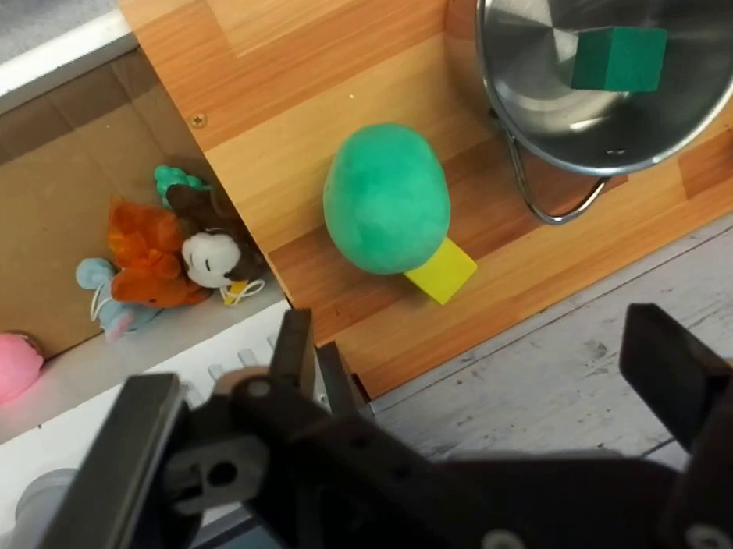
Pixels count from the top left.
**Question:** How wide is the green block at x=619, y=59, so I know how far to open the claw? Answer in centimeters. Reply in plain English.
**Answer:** To grasp the green block at x=619, y=59, the gripper must open about 2.8 centimeters.

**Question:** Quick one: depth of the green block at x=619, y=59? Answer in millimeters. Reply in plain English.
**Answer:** From where the picture was taken, the green block at x=619, y=59 is about 259 millimeters away.

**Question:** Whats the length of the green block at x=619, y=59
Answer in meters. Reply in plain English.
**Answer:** The estimated length of the green block at x=619, y=59 is 0.039 meters.

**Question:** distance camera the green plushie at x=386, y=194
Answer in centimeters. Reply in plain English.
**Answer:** Relative to the camera, the green plushie at x=386, y=194 sits at a depth of 23.8 centimeters.

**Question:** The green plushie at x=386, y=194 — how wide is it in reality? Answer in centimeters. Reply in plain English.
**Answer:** A grasp on the green plushie at x=386, y=194 requires a jaw opening of about 5.7 centimeters.

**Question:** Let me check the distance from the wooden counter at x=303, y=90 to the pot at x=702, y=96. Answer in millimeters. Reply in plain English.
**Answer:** A straight line from the wooden counter at x=303, y=90 to the pot at x=702, y=96 would be 181 millimeters long.

